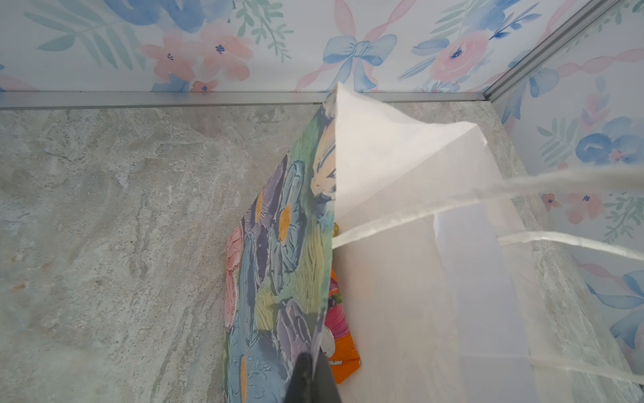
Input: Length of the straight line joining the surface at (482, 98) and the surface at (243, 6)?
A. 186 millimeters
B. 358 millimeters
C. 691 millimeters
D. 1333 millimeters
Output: C
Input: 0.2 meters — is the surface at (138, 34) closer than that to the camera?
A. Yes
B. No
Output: B
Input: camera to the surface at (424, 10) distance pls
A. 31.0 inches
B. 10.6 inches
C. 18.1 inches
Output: C
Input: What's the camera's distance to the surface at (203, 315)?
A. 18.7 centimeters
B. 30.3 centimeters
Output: B
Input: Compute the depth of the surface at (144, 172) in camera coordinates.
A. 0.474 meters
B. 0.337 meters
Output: B
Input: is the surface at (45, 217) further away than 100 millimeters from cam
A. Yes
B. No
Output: A
